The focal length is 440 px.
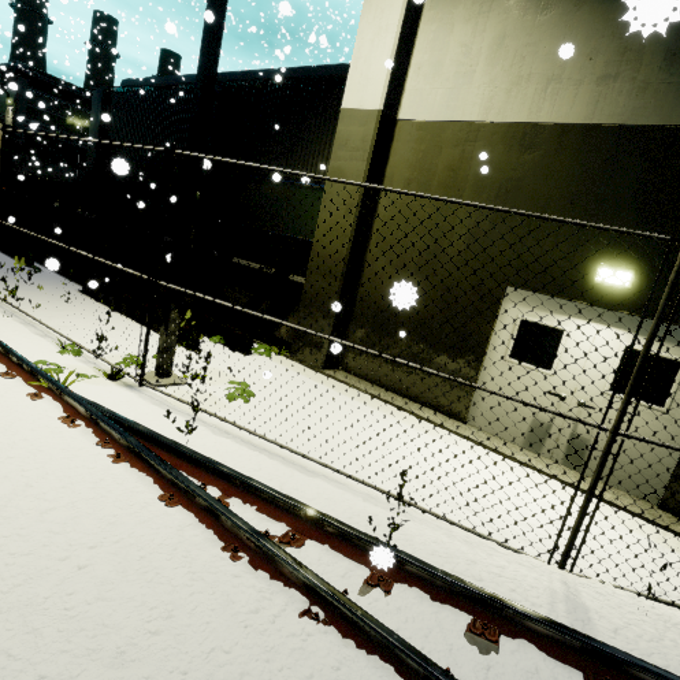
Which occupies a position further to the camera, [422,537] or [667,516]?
[667,516]

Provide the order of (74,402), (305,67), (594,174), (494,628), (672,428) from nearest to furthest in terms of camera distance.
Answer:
(494,628)
(74,402)
(672,428)
(594,174)
(305,67)

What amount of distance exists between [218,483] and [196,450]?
718mm

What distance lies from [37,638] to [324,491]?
7.93ft

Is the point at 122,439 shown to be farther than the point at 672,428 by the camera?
No

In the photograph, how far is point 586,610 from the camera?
3.13 metres

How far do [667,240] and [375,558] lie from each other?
10.7 ft

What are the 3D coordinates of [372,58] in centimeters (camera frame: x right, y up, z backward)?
(62, 509, -821)

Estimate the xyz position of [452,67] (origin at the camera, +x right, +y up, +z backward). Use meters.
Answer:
(1.97, 4.70, -7.77)

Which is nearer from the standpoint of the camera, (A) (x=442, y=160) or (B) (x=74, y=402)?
(B) (x=74, y=402)

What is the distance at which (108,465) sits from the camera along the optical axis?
3787mm

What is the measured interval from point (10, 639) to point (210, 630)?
3.08ft

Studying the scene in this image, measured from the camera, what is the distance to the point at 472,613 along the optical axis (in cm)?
285

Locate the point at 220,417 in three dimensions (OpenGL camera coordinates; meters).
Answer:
(-1.46, -0.98, -5.45)

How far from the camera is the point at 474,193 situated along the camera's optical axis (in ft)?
24.6

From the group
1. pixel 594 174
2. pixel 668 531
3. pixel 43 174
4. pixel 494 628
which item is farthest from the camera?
pixel 43 174

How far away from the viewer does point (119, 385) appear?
5.80 meters

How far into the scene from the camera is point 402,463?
559cm

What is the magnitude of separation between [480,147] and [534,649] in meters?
7.16

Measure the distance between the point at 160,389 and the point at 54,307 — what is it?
4.78 m

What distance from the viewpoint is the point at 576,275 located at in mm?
6468

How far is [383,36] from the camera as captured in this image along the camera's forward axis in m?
8.06

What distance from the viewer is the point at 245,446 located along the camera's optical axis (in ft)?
16.1
